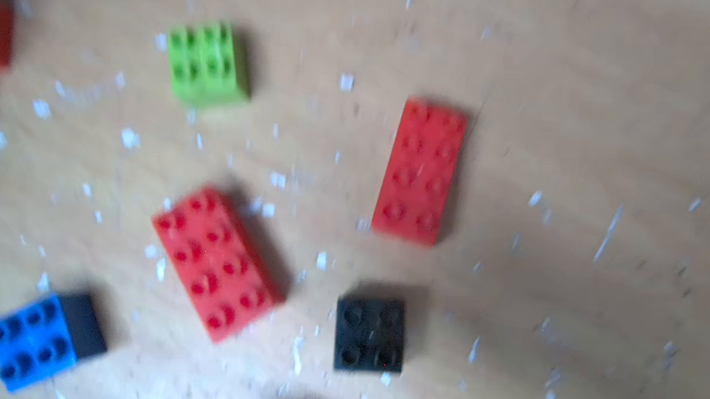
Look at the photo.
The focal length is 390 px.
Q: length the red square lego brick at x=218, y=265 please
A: Approx. 6.1 centimeters
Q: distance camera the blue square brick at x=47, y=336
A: Approx. 17.2 centimeters
